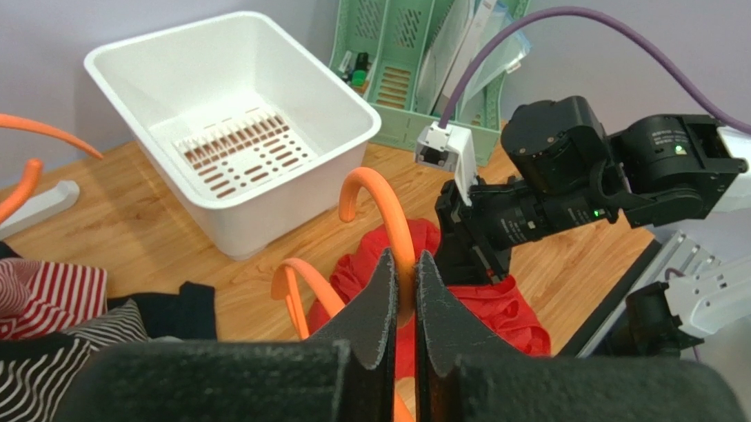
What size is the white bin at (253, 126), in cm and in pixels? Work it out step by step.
Physical span ≈ 35.8 cm
Opposite edges: (185, 24), (317, 214)
Span in the image = sqrt((317 - 185)^2 + (214 - 24)^2) = 231 px
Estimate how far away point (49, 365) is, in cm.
26.2
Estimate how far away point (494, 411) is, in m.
0.031
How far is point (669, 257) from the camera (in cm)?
80.4
